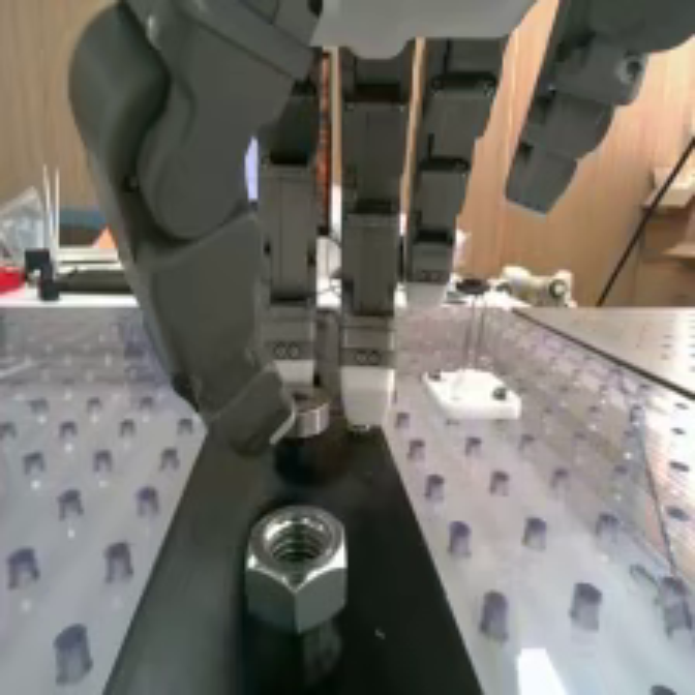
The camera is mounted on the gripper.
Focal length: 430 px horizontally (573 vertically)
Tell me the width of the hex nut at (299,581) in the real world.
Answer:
Around 18 mm across.
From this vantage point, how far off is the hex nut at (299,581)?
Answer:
It's about 72 mm away.
